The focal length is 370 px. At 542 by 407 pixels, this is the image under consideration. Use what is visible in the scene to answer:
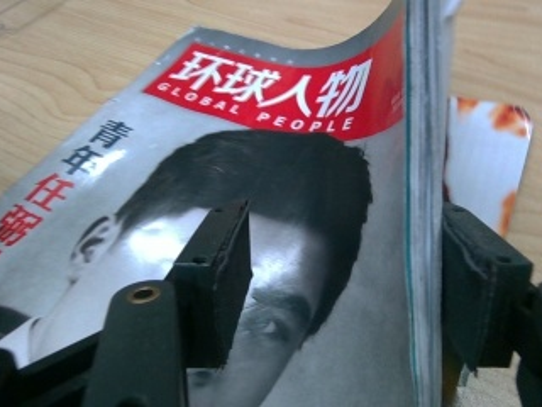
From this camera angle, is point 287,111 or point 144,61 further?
point 144,61

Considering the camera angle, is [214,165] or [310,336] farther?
[214,165]

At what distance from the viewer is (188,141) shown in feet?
0.599

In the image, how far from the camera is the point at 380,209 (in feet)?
0.464

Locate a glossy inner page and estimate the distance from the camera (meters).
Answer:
(488, 160), 0.151 meters

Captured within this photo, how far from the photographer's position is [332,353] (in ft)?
0.379

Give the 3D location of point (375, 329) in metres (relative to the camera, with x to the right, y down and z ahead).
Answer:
(0.034, 0.041, 0.117)

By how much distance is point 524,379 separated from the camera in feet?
0.214

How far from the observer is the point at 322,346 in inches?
4.61

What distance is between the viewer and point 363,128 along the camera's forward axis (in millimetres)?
167

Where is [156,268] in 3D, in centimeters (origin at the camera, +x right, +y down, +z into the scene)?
(-4.3, 2.5, 14.4)

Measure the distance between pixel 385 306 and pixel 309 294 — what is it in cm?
2.6

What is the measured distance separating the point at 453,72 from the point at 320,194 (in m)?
0.110

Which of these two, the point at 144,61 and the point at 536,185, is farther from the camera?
the point at 144,61

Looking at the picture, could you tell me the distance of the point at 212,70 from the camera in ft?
0.696

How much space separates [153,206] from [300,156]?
67 millimetres

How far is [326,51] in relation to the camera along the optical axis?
21.0 cm

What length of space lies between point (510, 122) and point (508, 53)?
0.195 feet
